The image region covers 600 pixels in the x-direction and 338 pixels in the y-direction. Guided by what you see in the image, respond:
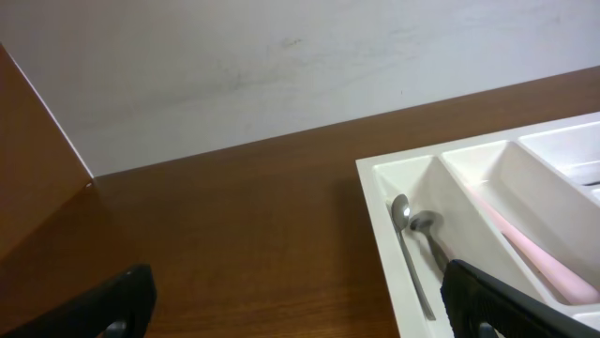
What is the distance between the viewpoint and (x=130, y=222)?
0.484 meters

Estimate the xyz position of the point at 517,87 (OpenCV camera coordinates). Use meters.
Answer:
(0.400, -0.151, 0.556)

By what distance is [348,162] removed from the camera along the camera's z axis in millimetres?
477

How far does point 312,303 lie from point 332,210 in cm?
13.2

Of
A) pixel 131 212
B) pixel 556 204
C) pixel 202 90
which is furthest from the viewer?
pixel 202 90

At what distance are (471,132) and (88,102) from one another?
0.713m

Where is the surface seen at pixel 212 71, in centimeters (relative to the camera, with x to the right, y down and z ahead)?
(-16.8, -18.6, 57.6)

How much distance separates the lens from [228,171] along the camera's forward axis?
0.552m

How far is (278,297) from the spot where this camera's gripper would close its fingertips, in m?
0.221

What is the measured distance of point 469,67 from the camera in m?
0.558

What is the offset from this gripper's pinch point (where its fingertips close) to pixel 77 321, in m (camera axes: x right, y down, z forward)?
(-0.046, -0.002, -0.032)

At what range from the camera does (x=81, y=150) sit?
66.5 centimetres

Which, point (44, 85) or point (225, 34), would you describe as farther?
point (44, 85)

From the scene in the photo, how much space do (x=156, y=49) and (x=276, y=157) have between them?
0.986 feet

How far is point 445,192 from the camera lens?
0.325m

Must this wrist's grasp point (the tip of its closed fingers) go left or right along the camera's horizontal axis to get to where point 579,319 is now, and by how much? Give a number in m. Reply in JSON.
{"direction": "right", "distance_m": 0.164}

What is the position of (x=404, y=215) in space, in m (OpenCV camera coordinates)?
(0.110, 0.049, 0.324)

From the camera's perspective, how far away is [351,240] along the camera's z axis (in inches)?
13.19

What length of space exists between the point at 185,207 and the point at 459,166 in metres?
0.396

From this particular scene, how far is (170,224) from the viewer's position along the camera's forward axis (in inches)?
17.75

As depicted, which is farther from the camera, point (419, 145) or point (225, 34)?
point (225, 34)

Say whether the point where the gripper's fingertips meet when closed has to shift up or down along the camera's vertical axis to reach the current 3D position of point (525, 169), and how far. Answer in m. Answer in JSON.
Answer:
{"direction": "up", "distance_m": 0.034}

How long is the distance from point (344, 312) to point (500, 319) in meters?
0.216

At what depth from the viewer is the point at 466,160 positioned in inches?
13.77

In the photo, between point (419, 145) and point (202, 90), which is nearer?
point (419, 145)

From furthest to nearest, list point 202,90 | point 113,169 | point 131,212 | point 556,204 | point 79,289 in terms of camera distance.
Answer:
point 113,169 → point 202,90 → point 131,212 → point 79,289 → point 556,204

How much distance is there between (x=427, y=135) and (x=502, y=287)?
0.452m
